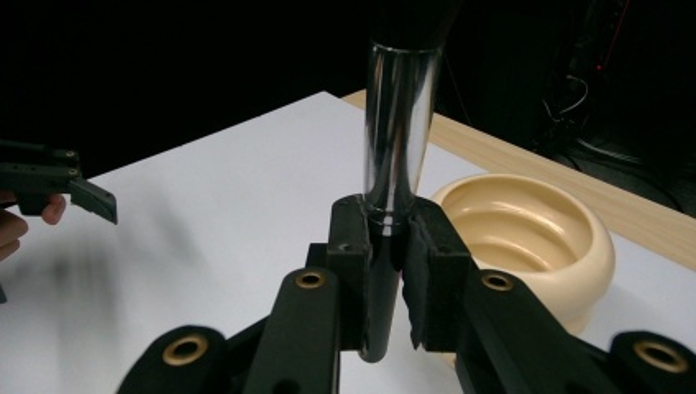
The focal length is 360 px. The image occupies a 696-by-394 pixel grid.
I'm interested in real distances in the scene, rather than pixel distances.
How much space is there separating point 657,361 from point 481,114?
1.466 meters

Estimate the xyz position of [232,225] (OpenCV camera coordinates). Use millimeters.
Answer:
(-118, 30, 366)

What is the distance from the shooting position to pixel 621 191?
37.3cm

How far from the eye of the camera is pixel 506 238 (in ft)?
0.817

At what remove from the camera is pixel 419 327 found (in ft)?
0.264

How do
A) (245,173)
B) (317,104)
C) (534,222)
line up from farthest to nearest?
(317,104) → (245,173) → (534,222)

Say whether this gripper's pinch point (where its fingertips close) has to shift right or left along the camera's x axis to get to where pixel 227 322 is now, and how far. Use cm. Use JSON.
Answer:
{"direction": "left", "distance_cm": 10.3}

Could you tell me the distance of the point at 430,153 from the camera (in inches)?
16.82

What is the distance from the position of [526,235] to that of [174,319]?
0.275 meters

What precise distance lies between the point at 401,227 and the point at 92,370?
28.9cm

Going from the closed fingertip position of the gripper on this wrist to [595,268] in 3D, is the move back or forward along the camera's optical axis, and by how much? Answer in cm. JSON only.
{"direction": "forward", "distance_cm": 5.6}

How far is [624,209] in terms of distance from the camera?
35.2 cm

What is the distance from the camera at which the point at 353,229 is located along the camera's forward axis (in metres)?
0.082

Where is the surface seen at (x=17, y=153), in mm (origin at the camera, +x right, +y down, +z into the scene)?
(-248, -32, 266)

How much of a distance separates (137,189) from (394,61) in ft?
1.504

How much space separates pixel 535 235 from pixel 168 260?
0.315 metres

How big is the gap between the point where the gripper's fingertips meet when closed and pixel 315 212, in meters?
0.259

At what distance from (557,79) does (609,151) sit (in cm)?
37.2

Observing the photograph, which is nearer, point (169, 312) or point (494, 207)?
point (494, 207)

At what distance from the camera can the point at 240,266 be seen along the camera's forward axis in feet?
1.054

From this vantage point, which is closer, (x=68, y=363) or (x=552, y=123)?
(x=68, y=363)

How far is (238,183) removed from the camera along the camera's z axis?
1.388 feet

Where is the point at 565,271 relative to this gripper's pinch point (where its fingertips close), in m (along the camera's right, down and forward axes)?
(0.092, 0.028, 0.052)

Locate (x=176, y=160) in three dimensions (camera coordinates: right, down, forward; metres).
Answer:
(-0.232, -0.050, 0.482)

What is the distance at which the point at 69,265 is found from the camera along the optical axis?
1.140 feet

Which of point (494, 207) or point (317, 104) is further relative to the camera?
point (317, 104)

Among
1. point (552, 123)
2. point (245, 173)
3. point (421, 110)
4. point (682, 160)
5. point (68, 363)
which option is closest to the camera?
point (421, 110)
